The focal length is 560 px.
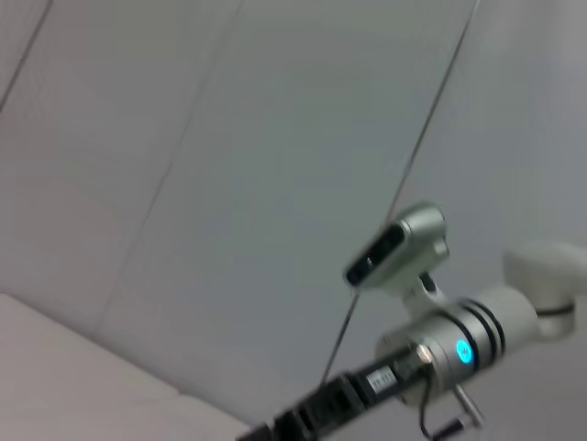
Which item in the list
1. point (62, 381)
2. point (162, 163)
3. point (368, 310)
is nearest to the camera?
point (62, 381)

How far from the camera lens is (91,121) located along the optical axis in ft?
3.37

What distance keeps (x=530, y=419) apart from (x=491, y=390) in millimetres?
57

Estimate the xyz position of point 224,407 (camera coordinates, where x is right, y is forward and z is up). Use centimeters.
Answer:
(-9.5, 84.4, -27.5)

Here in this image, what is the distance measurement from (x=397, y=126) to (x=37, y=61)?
2.326 feet

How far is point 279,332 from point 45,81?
663 mm

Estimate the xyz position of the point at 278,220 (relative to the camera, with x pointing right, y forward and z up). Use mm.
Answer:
(-14, 882, 7)

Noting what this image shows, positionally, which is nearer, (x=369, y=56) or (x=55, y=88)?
(x=369, y=56)

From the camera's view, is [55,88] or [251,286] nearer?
[251,286]

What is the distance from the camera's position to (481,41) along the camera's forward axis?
0.84 m

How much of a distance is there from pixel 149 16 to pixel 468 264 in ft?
2.34

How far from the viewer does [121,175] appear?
38.84 inches

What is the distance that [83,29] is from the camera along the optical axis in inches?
42.16

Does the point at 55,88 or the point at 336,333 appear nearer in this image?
the point at 336,333

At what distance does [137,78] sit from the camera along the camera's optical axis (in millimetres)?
1016

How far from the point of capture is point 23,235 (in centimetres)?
102.1

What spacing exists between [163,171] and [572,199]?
0.63 m

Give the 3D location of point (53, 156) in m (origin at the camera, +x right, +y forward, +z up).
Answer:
(-0.429, 1.035, 0.124)

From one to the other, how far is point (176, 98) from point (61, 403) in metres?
0.56

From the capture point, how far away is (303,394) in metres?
0.81

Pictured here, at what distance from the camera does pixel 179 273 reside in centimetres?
91.6

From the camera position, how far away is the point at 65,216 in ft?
3.29

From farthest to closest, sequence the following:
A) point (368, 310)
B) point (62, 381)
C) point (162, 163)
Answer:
point (162, 163)
point (368, 310)
point (62, 381)
